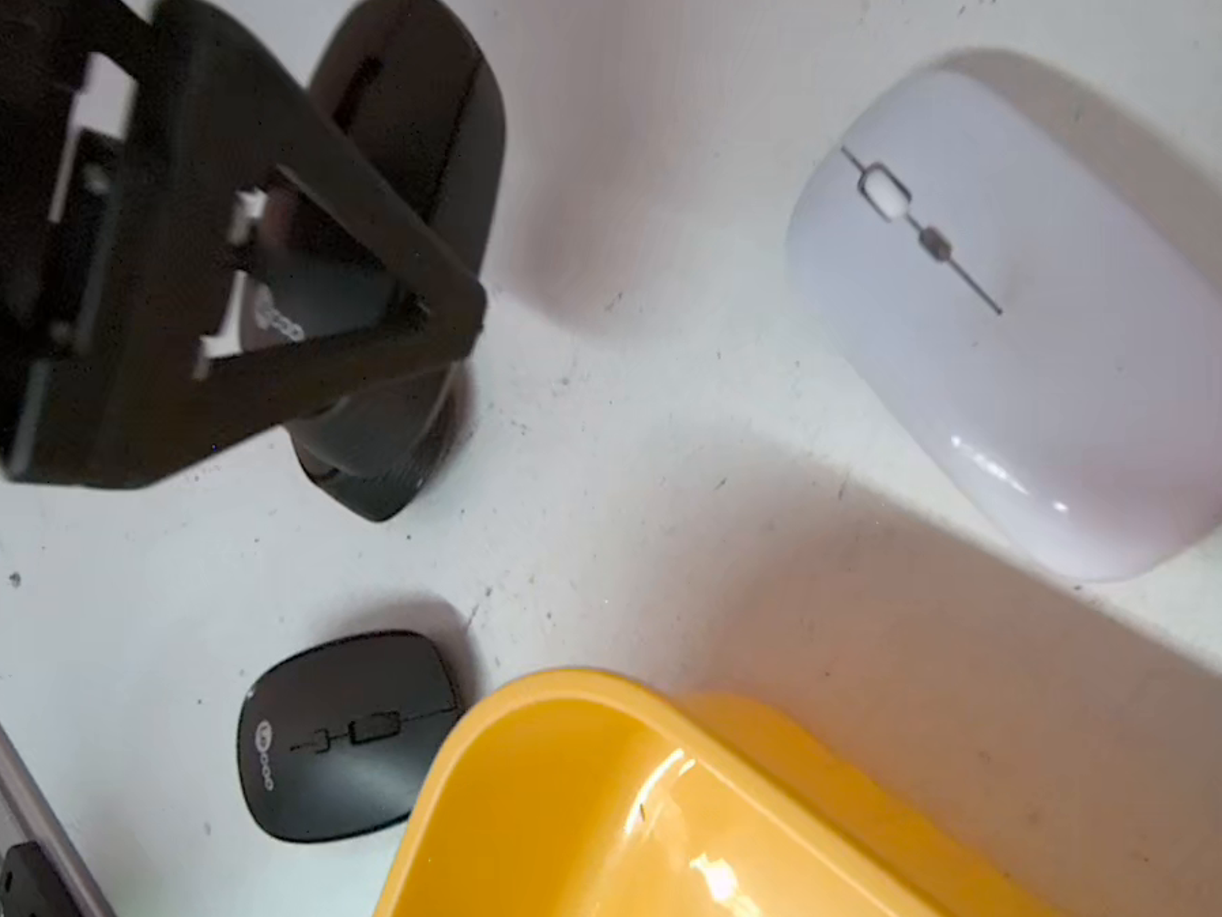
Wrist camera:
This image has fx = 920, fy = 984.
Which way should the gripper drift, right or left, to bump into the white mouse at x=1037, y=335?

right

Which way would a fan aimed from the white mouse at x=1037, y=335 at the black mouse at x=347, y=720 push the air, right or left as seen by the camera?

left

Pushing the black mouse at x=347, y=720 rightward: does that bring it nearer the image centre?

yes

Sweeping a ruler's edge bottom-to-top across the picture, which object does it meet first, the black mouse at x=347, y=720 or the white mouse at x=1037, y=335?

the black mouse

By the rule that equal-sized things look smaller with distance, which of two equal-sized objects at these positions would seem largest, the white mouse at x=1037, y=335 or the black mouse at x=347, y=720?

the white mouse

